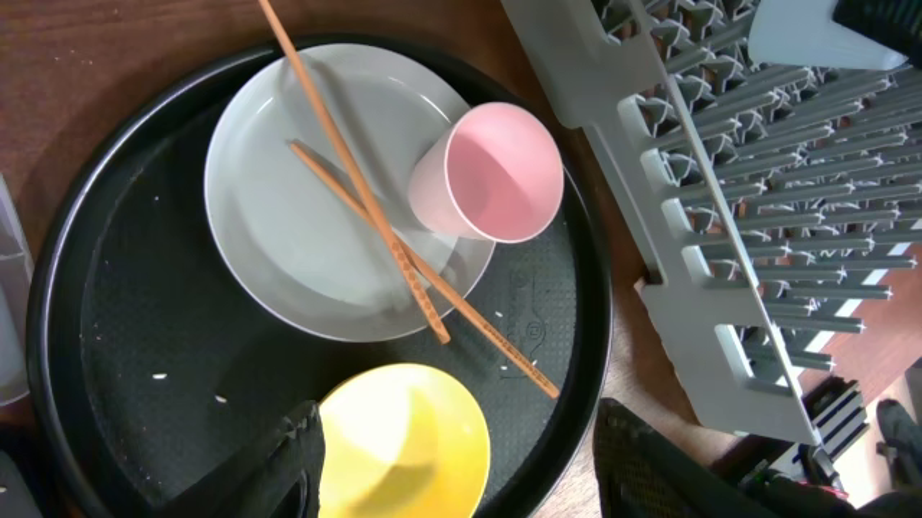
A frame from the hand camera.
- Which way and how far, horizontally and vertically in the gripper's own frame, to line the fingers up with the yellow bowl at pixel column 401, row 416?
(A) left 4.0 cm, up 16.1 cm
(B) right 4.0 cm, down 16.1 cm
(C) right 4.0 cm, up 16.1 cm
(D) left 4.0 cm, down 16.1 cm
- (D) left 4.0 cm, down 16.1 cm
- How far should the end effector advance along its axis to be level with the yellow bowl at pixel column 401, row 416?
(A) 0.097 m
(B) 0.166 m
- (B) 0.166 m
